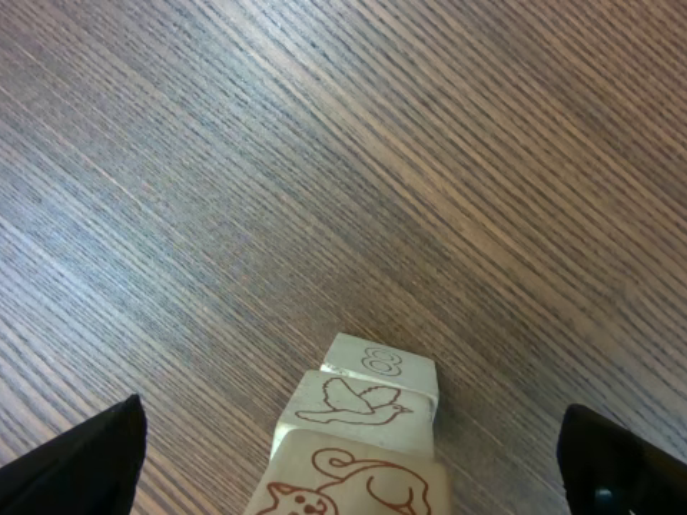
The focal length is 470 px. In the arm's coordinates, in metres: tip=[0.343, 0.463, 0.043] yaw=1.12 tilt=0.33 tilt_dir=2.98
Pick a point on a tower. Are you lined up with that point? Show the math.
Tower: pixel (359, 427)
Where the gripper would land: (351, 426)
Offset right in the picture ≈ 0.002 m
Offset up in the picture ≈ 0.002 m
Picture right, in the arm's axes = (cos(yaw), sin(yaw)) = (cos(1.12), sin(1.12)) = (0.436, 0.900)
Picture up, in the arm's axes = (-sin(yaw), cos(yaw)) = (-0.900, 0.436)
Move = offset right × picture right + offset up × picture up = 0.002 × (0.436, 0.900) + 0.002 × (-0.900, 0.436) = (-0.001, 0.003) m
Goal = tip + move = (0.343, 0.463) + (-0.001, 0.003) = (0.342, 0.466) m
Length of the move = √((-0.001)² + 0.003²) = 0.003 m
Lined up (within 0.02 m)? 0.003 < 0.02, so yes
